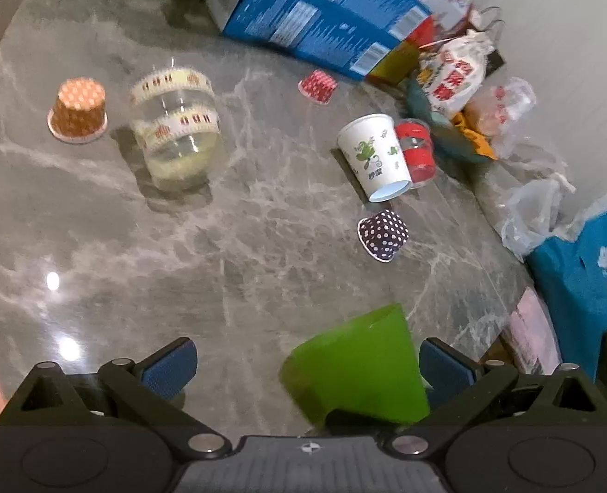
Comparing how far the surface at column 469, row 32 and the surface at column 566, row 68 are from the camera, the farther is the surface at column 566, row 68.
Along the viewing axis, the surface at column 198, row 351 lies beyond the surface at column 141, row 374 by 91 millimetres.
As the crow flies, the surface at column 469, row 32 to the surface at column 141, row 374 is 717 millimetres.
